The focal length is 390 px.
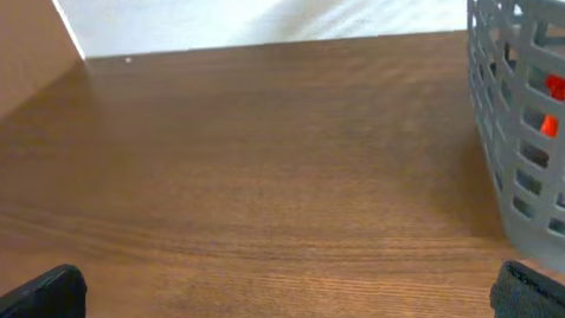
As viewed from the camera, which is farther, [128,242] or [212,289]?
[128,242]

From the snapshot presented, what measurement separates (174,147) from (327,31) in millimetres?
314

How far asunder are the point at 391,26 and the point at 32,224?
1.719ft

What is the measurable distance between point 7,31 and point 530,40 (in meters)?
0.682

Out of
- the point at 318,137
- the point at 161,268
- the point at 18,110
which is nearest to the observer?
the point at 161,268

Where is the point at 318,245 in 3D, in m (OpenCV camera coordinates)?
(0.028, 0.068, 0.302)

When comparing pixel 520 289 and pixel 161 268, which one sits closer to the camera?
pixel 520 289

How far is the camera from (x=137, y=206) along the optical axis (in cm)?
37.5

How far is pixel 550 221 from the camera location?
226 millimetres

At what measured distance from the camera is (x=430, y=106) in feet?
1.374

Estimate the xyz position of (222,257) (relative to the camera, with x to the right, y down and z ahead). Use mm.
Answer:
(-48, 78, 310)

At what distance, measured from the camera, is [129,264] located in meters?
0.322

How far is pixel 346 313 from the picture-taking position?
0.255 m

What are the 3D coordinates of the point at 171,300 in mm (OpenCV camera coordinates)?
(-81, 104, 288)

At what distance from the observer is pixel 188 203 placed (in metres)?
0.365

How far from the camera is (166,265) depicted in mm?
314

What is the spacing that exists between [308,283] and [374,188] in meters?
0.108

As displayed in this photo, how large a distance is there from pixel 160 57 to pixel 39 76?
0.192 metres

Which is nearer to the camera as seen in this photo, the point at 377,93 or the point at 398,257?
the point at 398,257

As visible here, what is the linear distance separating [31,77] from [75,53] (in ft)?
0.356

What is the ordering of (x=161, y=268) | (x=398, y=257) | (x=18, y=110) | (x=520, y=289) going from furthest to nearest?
(x=18, y=110) → (x=161, y=268) → (x=398, y=257) → (x=520, y=289)

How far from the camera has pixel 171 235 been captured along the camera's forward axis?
33.8 cm

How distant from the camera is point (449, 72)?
467 millimetres
